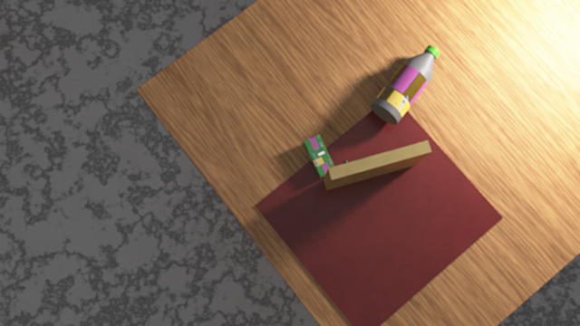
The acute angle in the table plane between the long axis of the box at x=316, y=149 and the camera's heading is 26 deg.
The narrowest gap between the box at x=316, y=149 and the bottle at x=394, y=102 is 12 centimeters.
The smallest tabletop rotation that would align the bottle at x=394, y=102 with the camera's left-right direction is 52 deg.
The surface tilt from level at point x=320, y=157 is 0 deg.
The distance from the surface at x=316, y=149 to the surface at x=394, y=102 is 18 centimeters.
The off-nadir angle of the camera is 11 deg.
